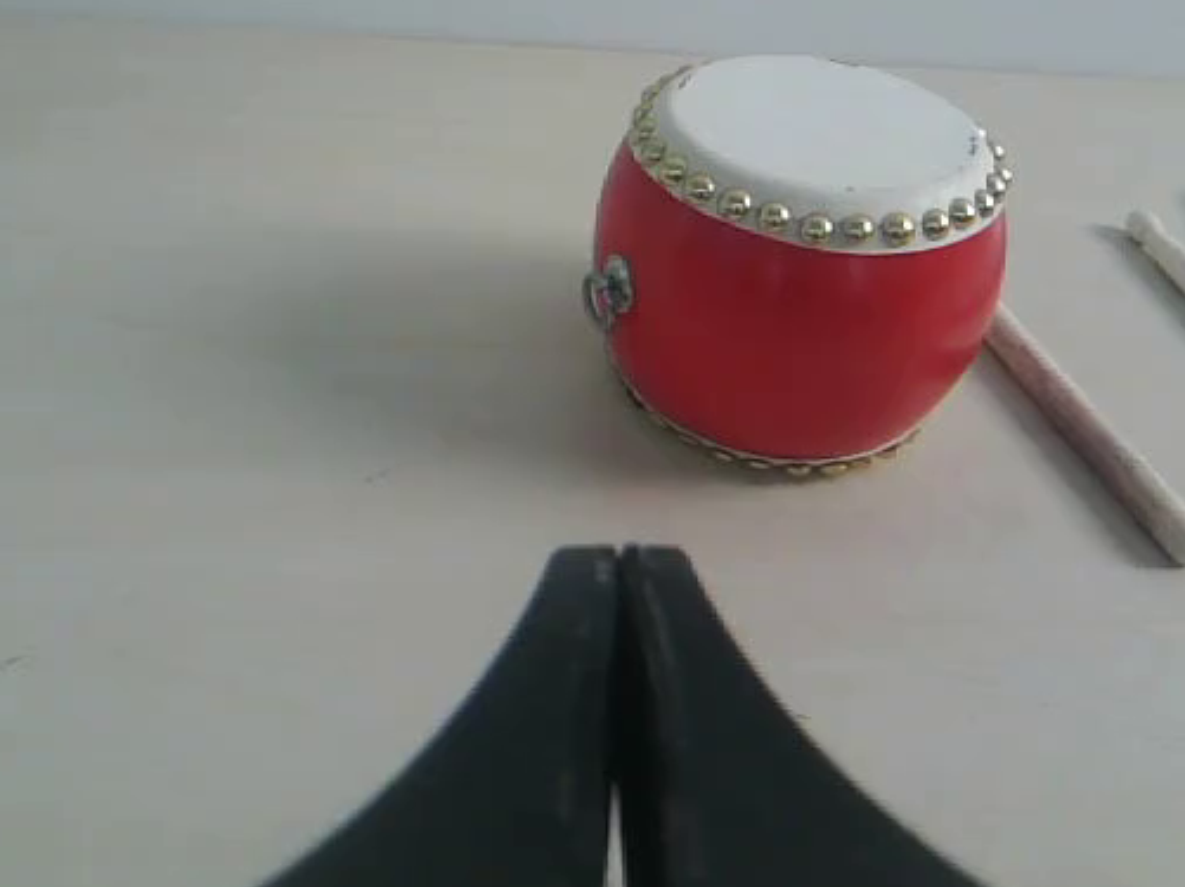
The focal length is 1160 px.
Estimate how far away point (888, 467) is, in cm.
41.2
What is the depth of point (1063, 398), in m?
0.45
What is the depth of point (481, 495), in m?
0.38
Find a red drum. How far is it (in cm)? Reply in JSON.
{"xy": [798, 256], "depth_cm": 34.1}
